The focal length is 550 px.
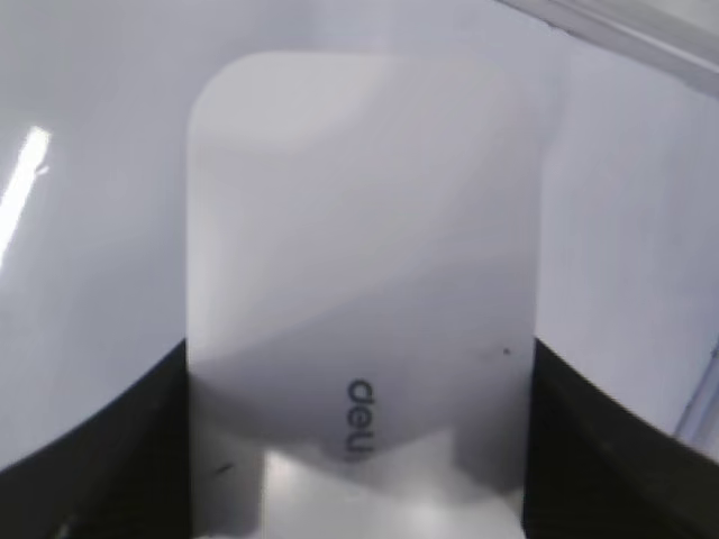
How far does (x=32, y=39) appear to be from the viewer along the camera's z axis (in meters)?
0.259

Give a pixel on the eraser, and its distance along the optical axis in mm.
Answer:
(360,281), 94 mm

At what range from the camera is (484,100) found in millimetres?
93

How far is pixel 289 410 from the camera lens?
0.315 feet

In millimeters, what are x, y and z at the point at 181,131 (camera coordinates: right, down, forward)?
(-86, -55, 262)

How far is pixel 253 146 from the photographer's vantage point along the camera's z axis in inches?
3.63

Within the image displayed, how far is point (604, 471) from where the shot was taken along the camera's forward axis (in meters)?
0.074

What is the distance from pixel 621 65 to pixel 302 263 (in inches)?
9.13

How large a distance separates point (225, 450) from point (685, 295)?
0.252 m

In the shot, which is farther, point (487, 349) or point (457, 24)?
point (457, 24)

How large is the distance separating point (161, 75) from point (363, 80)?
20.0 centimetres

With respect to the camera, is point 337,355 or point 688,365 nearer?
point 337,355

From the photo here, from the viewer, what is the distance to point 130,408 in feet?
0.279

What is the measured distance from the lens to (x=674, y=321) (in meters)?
0.272

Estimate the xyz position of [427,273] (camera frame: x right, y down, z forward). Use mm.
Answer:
(11, 4, 94)

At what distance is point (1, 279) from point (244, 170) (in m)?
0.236

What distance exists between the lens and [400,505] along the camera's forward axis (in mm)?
98

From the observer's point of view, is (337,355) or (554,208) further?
(554,208)
